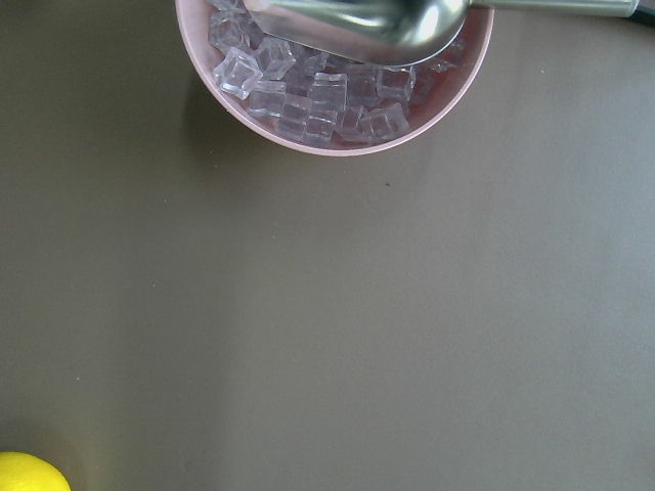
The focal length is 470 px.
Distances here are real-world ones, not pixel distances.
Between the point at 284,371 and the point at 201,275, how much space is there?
4.08 inches

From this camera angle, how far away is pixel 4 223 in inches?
14.60

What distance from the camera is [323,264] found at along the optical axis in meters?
0.390

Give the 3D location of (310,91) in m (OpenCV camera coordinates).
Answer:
(-0.013, -0.107, 0.332)

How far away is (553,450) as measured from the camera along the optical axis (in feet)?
1.330

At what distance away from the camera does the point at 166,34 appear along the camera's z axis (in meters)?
0.379

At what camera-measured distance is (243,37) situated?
1.061 ft

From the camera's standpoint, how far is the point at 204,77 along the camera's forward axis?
285 mm

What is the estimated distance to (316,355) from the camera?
0.390m

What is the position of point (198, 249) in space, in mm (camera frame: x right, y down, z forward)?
(-106, 4, 382)

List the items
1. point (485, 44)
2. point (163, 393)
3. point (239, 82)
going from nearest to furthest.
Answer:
point (485, 44)
point (239, 82)
point (163, 393)

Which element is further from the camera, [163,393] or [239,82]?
[163,393]

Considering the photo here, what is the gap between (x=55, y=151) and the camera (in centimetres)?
37.3

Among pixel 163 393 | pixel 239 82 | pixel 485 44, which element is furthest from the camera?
pixel 163 393

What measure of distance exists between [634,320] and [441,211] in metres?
0.195

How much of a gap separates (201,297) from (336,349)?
0.118 metres

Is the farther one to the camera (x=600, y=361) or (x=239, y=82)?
(x=600, y=361)

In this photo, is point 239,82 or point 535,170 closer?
point 239,82

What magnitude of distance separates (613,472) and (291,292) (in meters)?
0.322

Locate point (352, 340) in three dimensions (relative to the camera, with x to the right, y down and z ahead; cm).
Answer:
(2.0, 8.0, 39.2)

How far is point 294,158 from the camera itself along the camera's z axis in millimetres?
387

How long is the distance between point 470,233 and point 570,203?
92 millimetres

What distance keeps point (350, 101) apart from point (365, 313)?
6.68 inches
